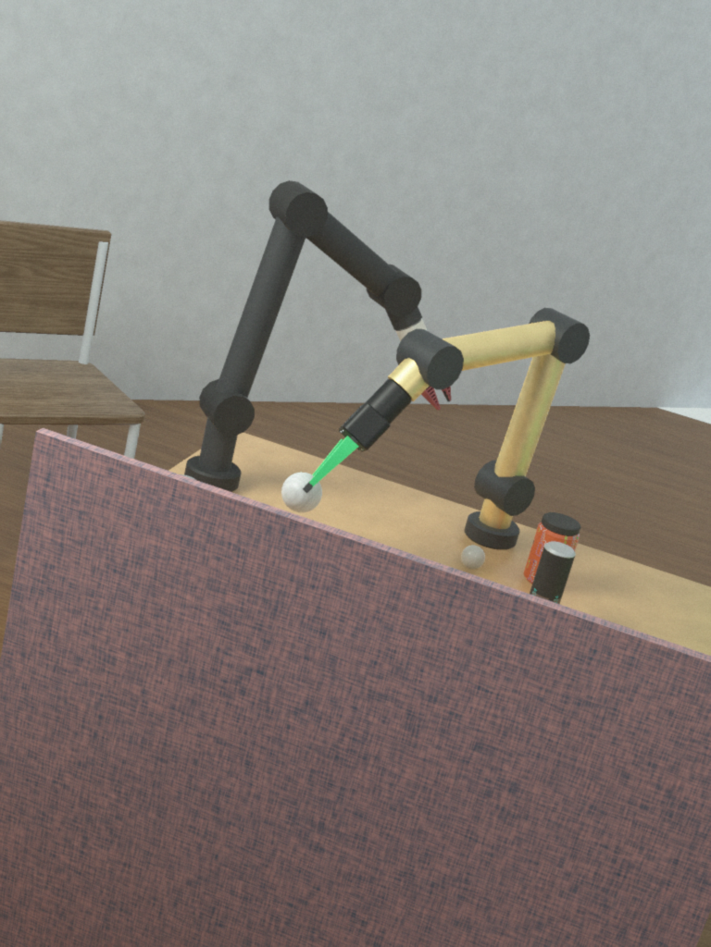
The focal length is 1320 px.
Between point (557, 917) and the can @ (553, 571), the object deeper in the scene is the can @ (553, 571).
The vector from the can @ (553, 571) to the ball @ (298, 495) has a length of 0.44 m.
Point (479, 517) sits 2.49 m from the camera.
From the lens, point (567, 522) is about 2.33 m away.
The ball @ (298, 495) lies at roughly 2.13 m from the camera.
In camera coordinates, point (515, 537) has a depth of 2.47 m.
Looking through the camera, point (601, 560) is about 2.53 m away.
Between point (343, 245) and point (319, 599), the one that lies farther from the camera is point (343, 245).
